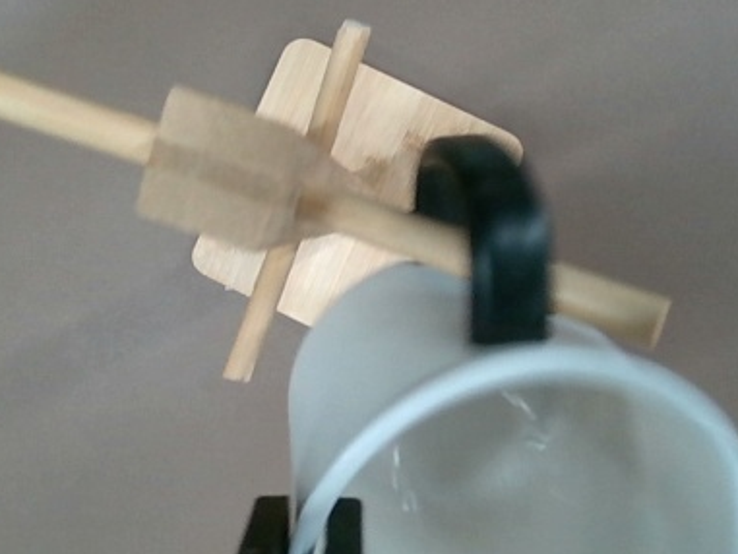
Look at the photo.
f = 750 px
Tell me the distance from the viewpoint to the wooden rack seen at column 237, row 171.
13.7 cm
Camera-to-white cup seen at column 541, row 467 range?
21.7 cm
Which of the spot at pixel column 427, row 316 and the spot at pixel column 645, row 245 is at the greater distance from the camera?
the spot at pixel column 645, row 245
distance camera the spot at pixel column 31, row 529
50.9 cm
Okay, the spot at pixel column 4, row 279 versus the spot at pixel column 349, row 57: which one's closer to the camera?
the spot at pixel column 349, row 57
